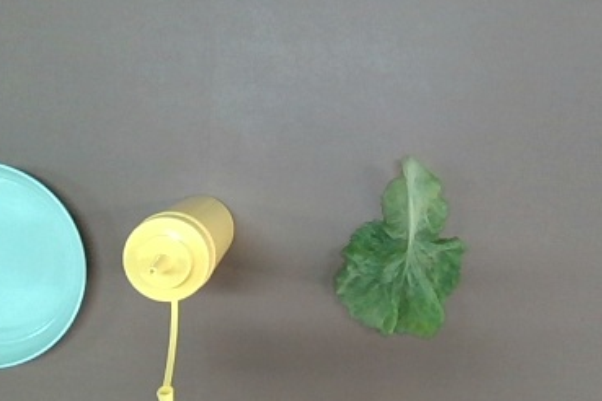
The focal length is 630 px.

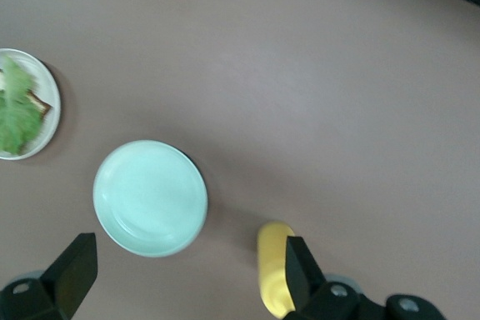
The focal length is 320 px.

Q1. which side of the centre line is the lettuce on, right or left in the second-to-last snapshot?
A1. right

